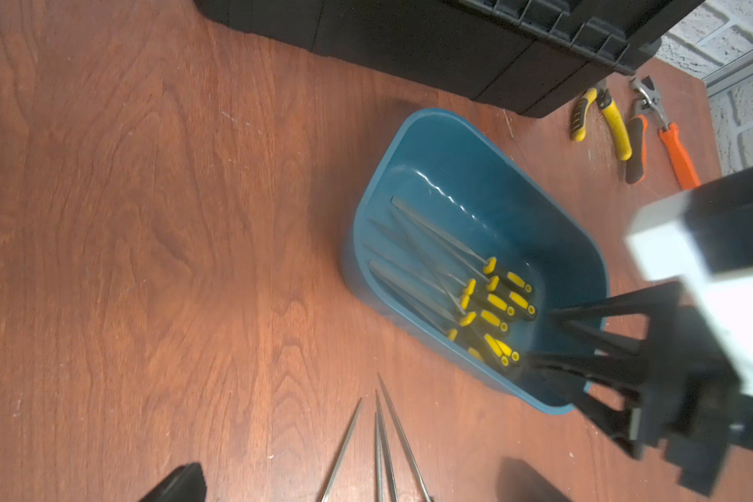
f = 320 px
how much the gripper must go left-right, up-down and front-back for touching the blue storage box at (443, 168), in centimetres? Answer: Move the gripper 8.5 cm to the right, 4.7 cm up and 25.8 cm forward.
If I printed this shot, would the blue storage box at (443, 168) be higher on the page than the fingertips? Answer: Yes.
